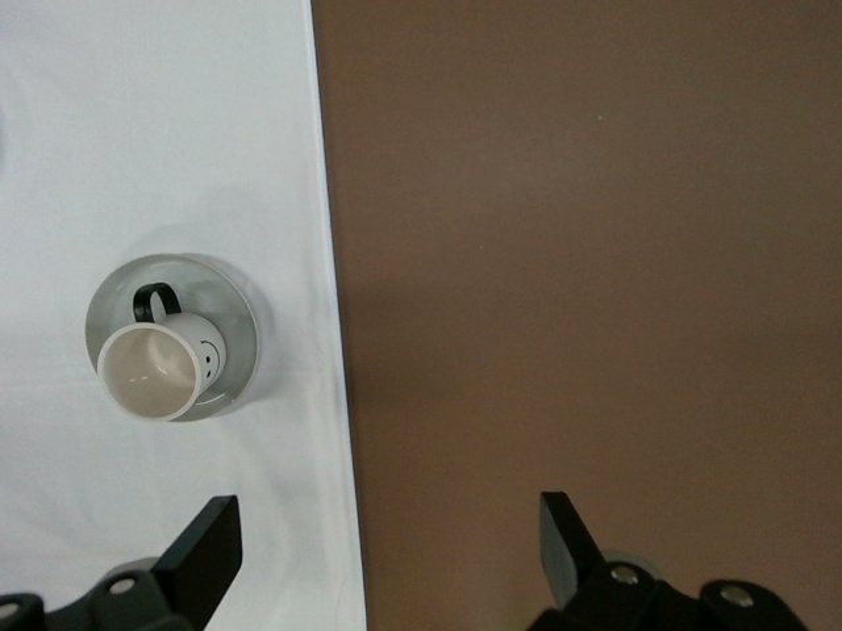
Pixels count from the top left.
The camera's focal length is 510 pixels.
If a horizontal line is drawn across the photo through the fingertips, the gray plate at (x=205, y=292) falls above it.
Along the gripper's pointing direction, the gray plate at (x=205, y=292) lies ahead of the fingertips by 389 mm.
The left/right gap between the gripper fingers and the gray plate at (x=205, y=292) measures 219 mm left.
